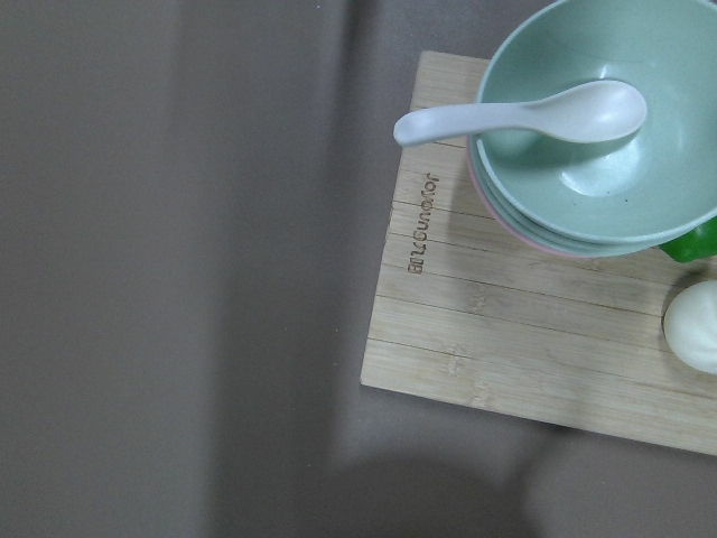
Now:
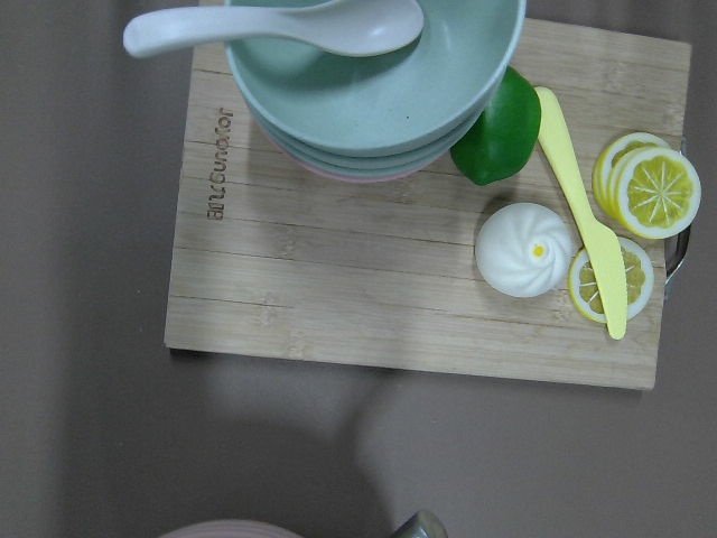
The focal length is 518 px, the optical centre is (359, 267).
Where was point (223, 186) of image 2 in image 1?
[424, 243]
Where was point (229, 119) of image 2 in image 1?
[434, 183]
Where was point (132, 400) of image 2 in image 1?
[325, 427]
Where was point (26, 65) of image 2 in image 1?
[262, 128]
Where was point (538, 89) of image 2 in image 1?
out of view
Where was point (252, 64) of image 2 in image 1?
[489, 150]
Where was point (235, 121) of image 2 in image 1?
[440, 186]
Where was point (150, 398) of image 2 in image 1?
[340, 427]
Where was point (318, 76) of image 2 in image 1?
[537, 157]
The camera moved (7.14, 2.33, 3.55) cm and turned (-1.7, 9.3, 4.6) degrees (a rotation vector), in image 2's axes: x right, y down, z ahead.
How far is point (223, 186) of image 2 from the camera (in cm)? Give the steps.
Same point in image 1: (424, 243)
Lens distortion: small
With the camera's turn undone = (424, 243) rotated by (1.7, -9.3, -4.6) degrees = (337, 226)
Shift in x = 337 - 223 = 114 px
Pixels from centre = 337 - 359 = -22 px
Depth = (focal length * move right - pixels from centre * move ahead) / shift = (518 * 7.14 - (-22) * 3.55) / 114 = (3698.52 - (-78.1)) / 114 = 3776.62 / 114 = 33.1 cm
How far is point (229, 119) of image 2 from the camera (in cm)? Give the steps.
Same point in image 1: (434, 183)
Lens distortion: small
With the camera's turn undone = (434, 183) rotated by (1.7, -9.3, -4.6) degrees = (342, 166)
Shift in x = 342 - 229 = 113 px
Pixels from centre = 342 - 359 = -17 px
Depth = (focal length * move right - pixels from centre * move ahead) / shift = (518 * 7.14 - (-17) * 3.55) / 113 = (3698.52 - (-60.35)) / 113 = 3758.87 / 113 = 33.3 cm
